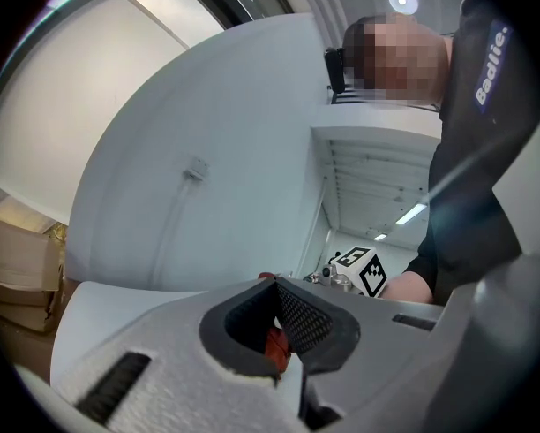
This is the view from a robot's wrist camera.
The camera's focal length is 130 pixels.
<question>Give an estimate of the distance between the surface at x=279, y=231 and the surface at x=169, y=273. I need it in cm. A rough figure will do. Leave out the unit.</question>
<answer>88</answer>
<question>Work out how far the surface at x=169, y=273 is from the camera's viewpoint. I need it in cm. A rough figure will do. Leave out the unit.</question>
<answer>47</answer>
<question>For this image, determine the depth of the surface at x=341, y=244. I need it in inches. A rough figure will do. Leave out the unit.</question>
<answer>168</answer>
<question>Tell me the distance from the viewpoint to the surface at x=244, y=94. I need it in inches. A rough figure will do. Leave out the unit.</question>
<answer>22</answer>
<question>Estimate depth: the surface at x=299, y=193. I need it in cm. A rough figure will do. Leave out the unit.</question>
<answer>138</answer>
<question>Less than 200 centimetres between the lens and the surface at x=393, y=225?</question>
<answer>no</answer>
